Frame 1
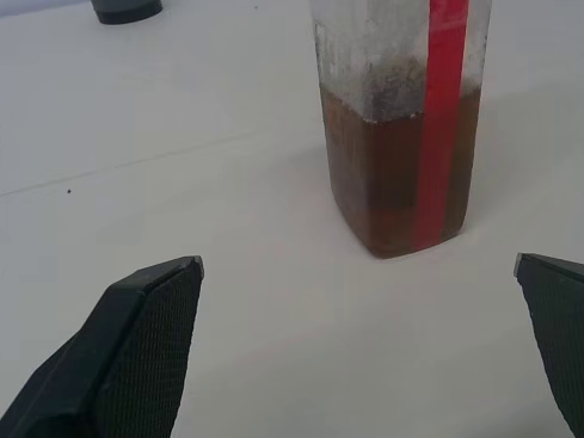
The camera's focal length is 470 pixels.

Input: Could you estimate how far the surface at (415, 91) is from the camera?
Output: 15.2 centimetres
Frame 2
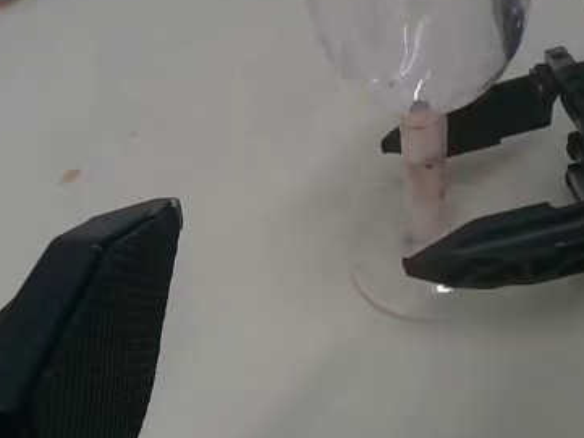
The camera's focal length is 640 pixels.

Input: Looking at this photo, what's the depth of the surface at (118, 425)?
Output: 7.9 centimetres
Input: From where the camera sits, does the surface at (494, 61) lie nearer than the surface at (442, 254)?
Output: Yep
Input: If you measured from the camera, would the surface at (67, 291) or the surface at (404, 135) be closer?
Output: The surface at (67, 291)
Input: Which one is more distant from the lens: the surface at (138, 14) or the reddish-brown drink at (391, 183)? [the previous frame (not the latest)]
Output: The surface at (138, 14)
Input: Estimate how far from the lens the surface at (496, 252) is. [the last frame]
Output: 20.5 centimetres
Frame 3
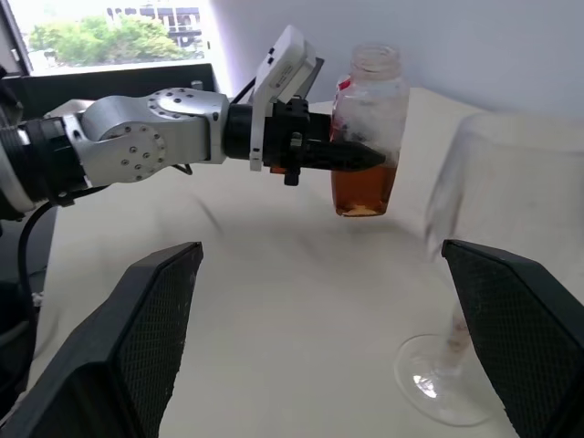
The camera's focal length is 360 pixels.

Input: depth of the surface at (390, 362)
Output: 26.3 centimetres
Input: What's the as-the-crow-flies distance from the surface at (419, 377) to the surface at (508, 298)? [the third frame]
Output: 20.9 centimetres
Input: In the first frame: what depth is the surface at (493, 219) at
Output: 20.5 centimetres
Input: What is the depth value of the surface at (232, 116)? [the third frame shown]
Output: 32.5 centimetres
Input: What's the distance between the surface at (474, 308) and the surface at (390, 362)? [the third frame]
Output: 19.8 centimetres
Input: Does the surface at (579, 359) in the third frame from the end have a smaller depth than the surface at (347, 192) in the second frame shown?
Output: Yep
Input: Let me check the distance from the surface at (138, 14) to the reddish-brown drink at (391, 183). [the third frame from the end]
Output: 42.2 centimetres
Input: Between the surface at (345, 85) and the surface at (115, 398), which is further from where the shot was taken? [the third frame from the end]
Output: The surface at (345, 85)
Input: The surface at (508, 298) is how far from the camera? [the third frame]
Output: 7.4 centimetres
